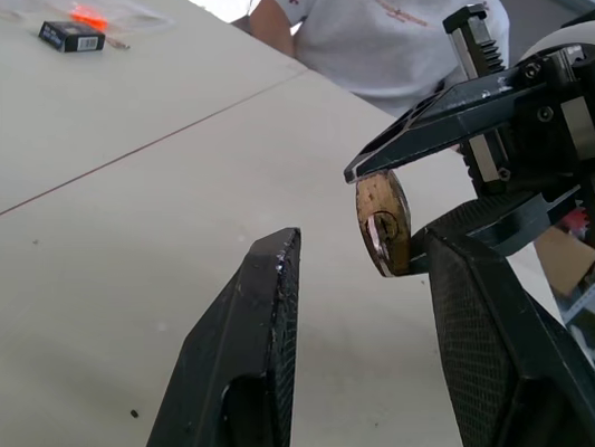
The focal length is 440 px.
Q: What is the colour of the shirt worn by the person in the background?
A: The shirt is white.
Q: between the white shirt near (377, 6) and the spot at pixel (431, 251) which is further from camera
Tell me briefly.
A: I'd go with the white shirt near (377, 6).
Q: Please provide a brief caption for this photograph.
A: Robotic grippers above a pale tabletop
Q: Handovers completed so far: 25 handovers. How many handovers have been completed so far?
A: A total of 25 handovers have been completed so far.
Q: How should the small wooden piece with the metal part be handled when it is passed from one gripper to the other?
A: It should be held securely by the second gripper before the first one releases it.
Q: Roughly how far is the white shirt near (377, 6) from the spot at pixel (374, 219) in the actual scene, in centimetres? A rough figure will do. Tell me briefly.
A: roughly 80 cm
